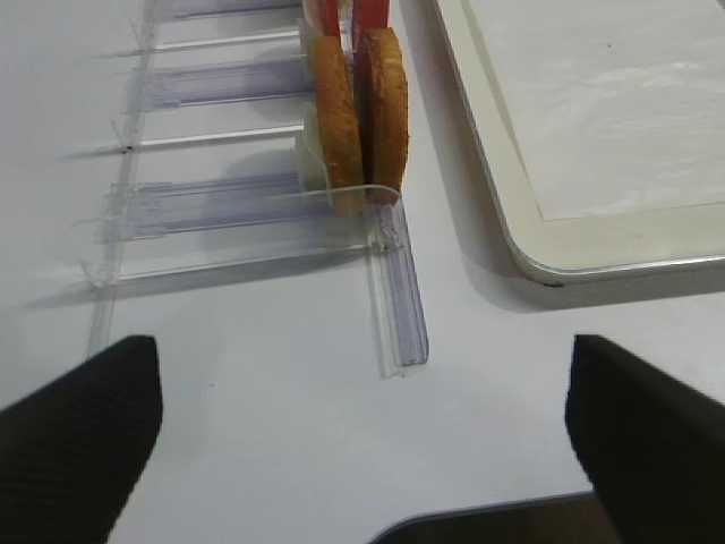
(1) Estimate how far the tray located at column 589, row 249 lies from point column 120, row 152 in the physical scene. Tell me briefly.
Solution: About 31.5 centimetres apart.
(2) Depth estimate for point column 587, row 356, please. Tell me briefly.
Solution: About 11.1 centimetres from the camera.
(3) Need depth of point column 485, row 299 from the camera. Answer in a sentence.
Solution: I'd estimate 31.4 centimetres.
